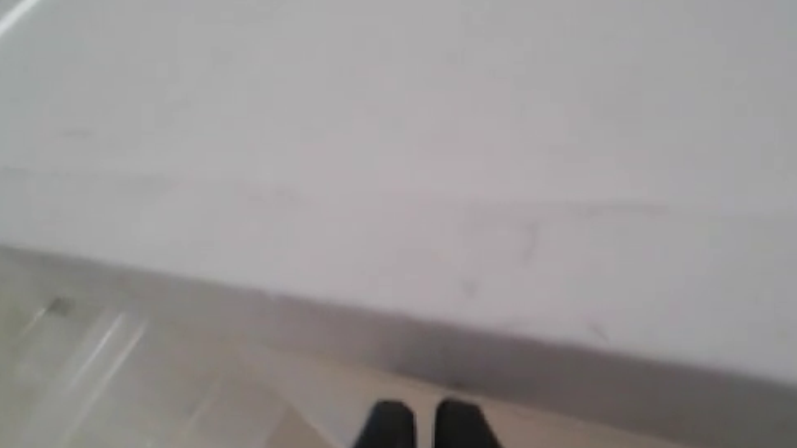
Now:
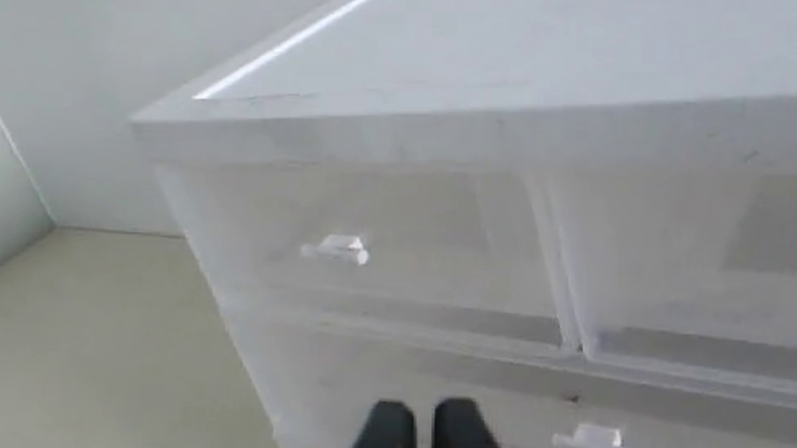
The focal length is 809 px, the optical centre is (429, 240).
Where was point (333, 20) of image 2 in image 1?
out of view
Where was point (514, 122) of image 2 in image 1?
[133, 283]
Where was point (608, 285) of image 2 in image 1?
hidden
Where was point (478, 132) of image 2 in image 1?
[101, 286]
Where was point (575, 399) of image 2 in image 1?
out of view
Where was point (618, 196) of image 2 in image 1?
[326, 371]
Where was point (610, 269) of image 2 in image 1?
hidden
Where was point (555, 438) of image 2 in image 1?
out of view
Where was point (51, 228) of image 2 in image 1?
out of view
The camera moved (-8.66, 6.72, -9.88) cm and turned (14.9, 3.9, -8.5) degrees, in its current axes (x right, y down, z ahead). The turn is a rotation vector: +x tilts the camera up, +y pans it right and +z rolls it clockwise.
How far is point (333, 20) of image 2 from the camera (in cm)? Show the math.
Same point in image 1: out of view, so can't triangulate
Depth ≈ 40.1 cm
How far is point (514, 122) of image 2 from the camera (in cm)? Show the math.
Same point in image 1: (133, 283)
Lens distortion: small
Corrected for the turn = (133, 283) rotated by (-14.9, -3.9, 8.5) degrees = (35, 453)
Parallax in x = 35 - 514 = -479 px
Pixels from centre = 35 - 429 = -394 px
Depth = (focal length · move right - pixels from centre · move ahead) / parallax = (809 · (-8.66) - (-394) · (-9.88)) / (-479) = (-7005.94 - 3892.72) / (-479) = -10898.66 / (-479) = 22.8 cm
